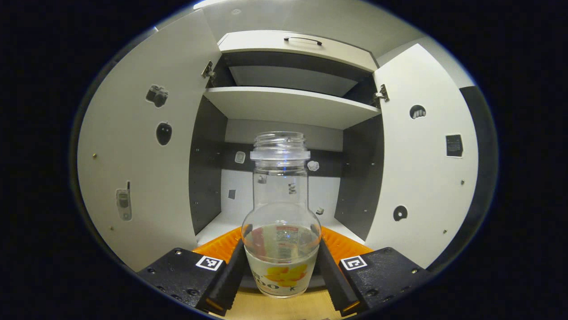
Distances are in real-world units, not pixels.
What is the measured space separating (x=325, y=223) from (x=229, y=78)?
72.8 centimetres

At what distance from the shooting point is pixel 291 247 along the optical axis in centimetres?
9.0

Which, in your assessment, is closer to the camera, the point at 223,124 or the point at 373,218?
the point at 373,218

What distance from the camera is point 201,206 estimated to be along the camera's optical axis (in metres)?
0.348

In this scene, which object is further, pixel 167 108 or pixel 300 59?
pixel 300 59

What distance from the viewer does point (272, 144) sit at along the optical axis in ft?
0.320

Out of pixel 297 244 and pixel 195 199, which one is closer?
pixel 297 244

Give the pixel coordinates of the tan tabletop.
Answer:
[282,308]

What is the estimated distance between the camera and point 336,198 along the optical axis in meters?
0.568

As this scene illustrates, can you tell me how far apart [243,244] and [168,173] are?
0.197m

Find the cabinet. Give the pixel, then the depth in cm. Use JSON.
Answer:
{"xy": [291, 106], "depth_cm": 39.8}

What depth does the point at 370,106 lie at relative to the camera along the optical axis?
33.4 cm

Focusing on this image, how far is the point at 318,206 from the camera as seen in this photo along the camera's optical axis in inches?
21.98

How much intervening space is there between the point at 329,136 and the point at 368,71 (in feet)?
1.135

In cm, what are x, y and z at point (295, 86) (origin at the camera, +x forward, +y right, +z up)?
(53.4, 5.1, 35.6)

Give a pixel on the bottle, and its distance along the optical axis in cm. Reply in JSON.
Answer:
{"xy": [281, 222], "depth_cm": 9.5}

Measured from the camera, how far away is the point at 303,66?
37.1 centimetres

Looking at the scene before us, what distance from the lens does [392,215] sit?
23.2cm

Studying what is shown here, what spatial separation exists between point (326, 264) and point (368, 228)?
33.9 centimetres

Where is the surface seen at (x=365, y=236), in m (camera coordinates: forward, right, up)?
(0.313, 0.240, -0.252)
